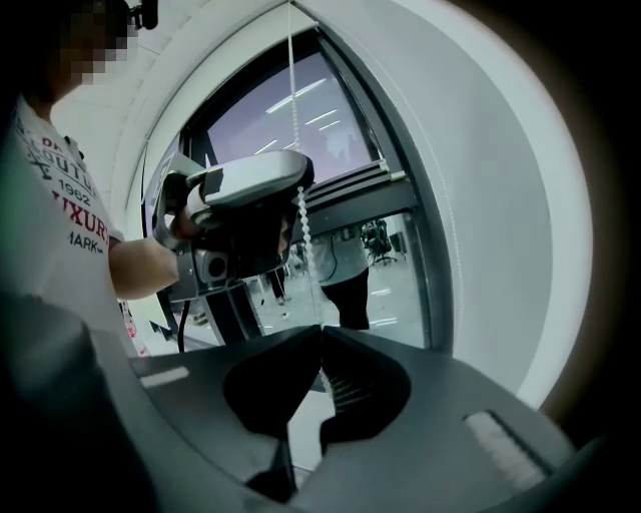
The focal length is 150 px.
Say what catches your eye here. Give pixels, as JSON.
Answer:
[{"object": "chain", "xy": [305, 227]}]

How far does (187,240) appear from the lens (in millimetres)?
110

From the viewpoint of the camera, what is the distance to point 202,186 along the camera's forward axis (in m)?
0.099

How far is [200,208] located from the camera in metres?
0.100

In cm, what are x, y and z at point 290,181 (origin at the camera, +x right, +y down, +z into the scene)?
(-2.3, -4.8, 9.5)

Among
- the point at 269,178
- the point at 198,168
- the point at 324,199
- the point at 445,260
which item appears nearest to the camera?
the point at 269,178

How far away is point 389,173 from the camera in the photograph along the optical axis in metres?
0.321

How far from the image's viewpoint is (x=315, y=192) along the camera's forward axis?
15.31 inches

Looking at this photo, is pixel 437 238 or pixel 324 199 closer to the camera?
pixel 437 238

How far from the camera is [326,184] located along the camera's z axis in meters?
0.378

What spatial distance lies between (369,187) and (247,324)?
0.853 metres

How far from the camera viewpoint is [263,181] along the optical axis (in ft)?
0.299

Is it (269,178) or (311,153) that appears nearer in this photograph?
(269,178)

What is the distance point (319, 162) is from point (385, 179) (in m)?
0.198

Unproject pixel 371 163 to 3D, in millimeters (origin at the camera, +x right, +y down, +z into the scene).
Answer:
(115, -222, 335)

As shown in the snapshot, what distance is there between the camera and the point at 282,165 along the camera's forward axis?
0.089 m

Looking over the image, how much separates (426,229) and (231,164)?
1.300 feet

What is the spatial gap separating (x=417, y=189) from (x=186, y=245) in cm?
40.1
